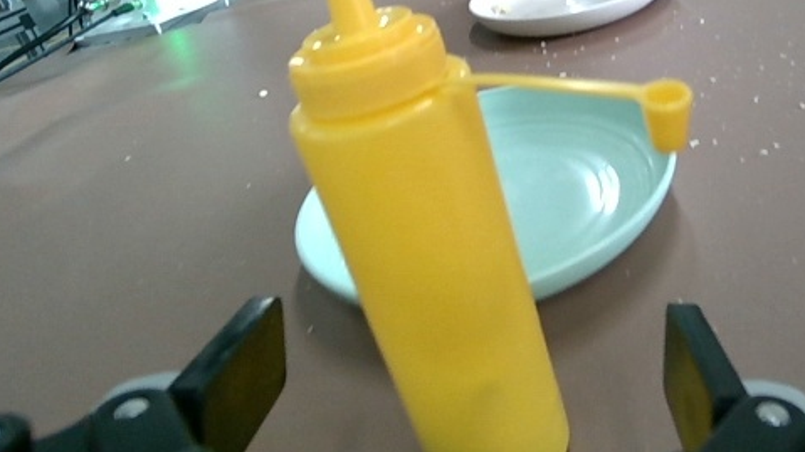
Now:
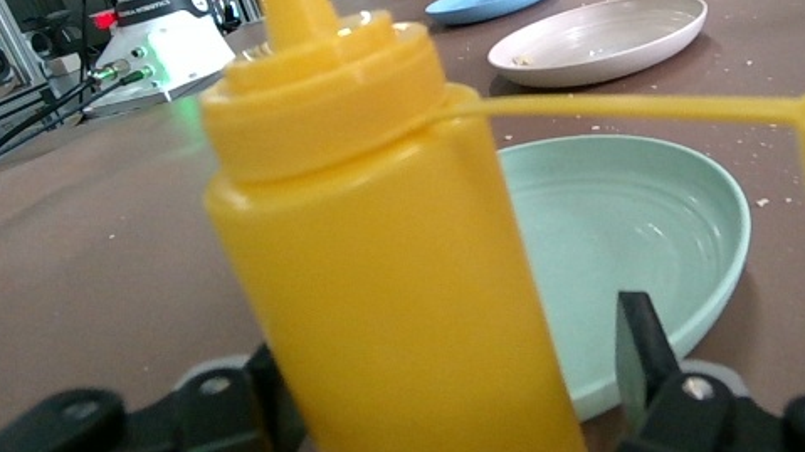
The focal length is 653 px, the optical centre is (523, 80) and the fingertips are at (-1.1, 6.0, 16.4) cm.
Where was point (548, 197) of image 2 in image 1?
[518, 134]
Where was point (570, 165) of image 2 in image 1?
[537, 109]
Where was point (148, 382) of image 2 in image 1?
[185, 276]
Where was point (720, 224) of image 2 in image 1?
[655, 159]
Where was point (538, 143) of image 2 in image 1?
[512, 88]
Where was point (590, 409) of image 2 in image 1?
[540, 291]
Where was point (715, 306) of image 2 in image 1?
[639, 218]
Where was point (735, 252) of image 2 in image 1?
[660, 181]
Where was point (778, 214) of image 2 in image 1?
[706, 153]
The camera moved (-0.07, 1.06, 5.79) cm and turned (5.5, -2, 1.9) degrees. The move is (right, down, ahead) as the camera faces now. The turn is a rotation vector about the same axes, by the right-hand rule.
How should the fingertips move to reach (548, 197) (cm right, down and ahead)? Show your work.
In image 1: (518, 134)
Lens distortion: small
With the camera's turn undone = (518, 134) rotated by (-5.5, 2, -1.9) degrees = (544, 198)
Disparity in x = 544 - 548 = -4 px, too small to triangulate
Estimated depth ~ 34.7 cm
Right of the camera = (x - centre x) * depth / focal length = (548 - 523) * 34.7 / 653 = 1.3 cm
Down from the camera = (y - centre y) * depth / focal length = (197 - 80) * 34.7 / 653 = 6.2 cm
Offset = (right, down, depth) - fingertips = (1.3, 6.2, 34.7) - (-1.1, 6.0, 16.4) = (2.4, 0.2, 18.3) cm
Would the fingertips close on that exact spot? no
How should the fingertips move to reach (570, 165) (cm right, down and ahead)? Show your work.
In image 1: (537, 109)
Lens distortion: small
With the camera's turn undone = (537, 109) rotated by (-5.5, 2, -1.9) degrees = (562, 171)
Disparity in x = 562 - 570 = -8 px, too small to triangulate
Estimated depth ~ 35.5 cm
Right of the camera = (x - centre x) * depth / focal length = (570 - 523) * 35.5 / 653 = 2.6 cm
Down from the camera = (y - centre y) * depth / focal length = (165 - 80) * 35.5 / 653 = 4.6 cm
Offset = (right, down, depth) - fingertips = (2.6, 4.6, 35.5) - (-1.1, 6.0, 16.4) = (3.7, -1.4, 19.1) cm
Would the fingertips close on that exact spot? no
